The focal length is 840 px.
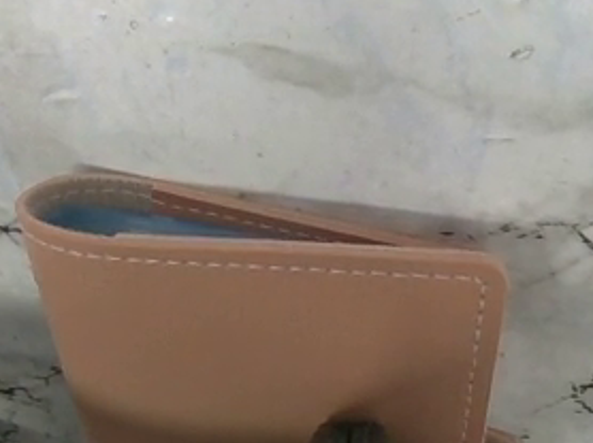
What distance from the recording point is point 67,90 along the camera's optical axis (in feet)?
0.449

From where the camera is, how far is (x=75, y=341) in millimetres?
148

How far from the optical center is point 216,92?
0.129 metres

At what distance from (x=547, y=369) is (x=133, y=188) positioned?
7.7 cm

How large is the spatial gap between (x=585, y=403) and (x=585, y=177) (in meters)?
0.047

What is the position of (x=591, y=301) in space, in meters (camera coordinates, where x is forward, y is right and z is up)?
(0.130, 0.047, -0.013)

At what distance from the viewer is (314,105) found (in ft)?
0.409

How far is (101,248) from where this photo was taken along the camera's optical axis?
134mm

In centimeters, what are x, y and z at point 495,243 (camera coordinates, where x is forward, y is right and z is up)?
(12.9, 3.1, -0.3)

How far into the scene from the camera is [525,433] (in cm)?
15.2

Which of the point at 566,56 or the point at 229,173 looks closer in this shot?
the point at 566,56

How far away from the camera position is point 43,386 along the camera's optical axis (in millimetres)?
186

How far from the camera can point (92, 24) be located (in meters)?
0.128

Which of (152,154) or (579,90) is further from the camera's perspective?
(152,154)

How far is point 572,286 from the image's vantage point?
129 mm

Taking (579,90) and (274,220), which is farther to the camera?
(274,220)

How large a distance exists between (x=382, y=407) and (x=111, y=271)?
4.9cm

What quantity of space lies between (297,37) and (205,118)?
21 millimetres

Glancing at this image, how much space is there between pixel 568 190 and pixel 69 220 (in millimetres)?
81

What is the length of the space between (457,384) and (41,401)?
4.03 inches

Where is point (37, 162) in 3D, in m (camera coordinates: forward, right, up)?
(0.148, -0.043, 0.009)
